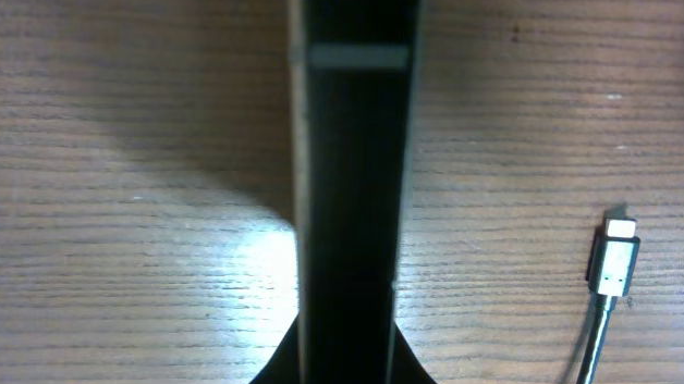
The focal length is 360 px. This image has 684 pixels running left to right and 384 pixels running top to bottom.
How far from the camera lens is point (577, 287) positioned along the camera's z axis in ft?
0.430

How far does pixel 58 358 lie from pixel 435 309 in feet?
0.436

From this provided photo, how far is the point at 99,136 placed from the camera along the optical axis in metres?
0.095

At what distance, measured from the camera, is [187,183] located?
0.102m

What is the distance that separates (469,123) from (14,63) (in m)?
0.119

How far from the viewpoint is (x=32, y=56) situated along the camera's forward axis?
8.6 centimetres

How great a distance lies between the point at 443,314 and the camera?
0.130 metres

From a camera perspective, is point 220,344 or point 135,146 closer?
point 135,146

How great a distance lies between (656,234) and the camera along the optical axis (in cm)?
12.5

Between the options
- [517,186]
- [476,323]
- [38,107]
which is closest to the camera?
[38,107]

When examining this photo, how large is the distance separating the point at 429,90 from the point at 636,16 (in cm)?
6.0

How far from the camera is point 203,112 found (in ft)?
0.312

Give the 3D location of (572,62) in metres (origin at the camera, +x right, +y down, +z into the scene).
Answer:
(0.065, -0.037, 0.099)

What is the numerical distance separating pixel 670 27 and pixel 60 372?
0.728ft

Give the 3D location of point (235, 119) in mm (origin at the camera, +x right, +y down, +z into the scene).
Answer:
(-29, -20, 97)

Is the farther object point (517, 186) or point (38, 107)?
point (517, 186)

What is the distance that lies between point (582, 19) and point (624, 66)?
0.068ft

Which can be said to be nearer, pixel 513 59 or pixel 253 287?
pixel 513 59

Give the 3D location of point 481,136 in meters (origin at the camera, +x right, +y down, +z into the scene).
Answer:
(0.042, -0.017, 0.105)

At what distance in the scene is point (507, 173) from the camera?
0.362 feet

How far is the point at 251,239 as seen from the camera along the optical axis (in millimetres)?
111

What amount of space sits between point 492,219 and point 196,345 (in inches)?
4.39

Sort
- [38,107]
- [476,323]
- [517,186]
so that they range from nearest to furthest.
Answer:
[38,107], [517,186], [476,323]
